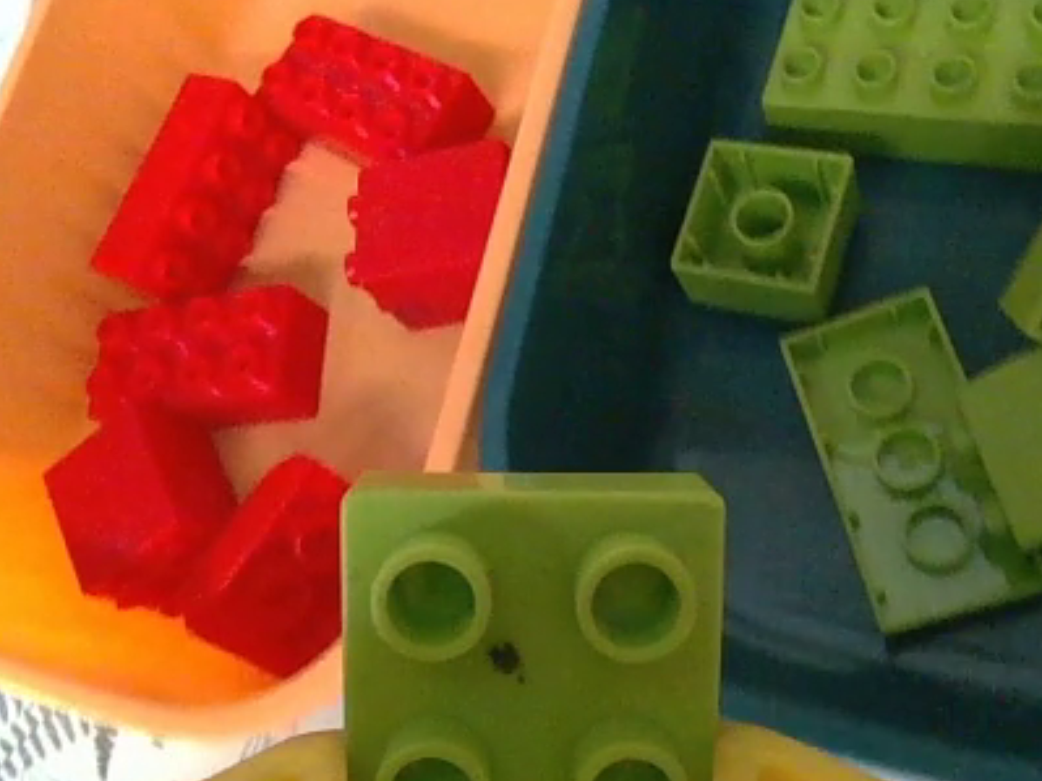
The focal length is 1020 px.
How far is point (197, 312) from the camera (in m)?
0.269
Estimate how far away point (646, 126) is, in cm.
21.4
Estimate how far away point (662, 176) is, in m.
0.222
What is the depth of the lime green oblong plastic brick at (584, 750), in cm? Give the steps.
Real size ~ 3.0 cm
Edges: (346, 750), (714, 750)
Apparent size = 714 - 346 = 368 px
Distance = focal length * real size / apparent size = 1020 * 3.0 / 368 = 8.3 cm
